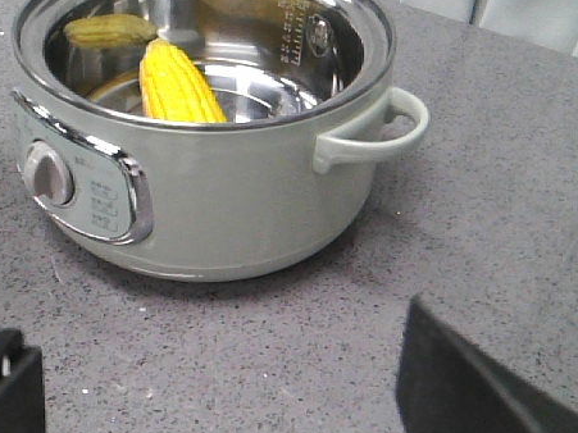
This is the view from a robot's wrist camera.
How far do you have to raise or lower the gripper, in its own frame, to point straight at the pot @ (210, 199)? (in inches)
2.0 in down

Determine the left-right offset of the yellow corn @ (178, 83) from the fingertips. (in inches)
0.9 in to the left

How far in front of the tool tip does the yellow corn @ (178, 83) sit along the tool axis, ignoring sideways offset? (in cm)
32.6 cm

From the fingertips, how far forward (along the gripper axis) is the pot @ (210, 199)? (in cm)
22.0 cm

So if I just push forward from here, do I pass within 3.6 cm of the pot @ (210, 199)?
No

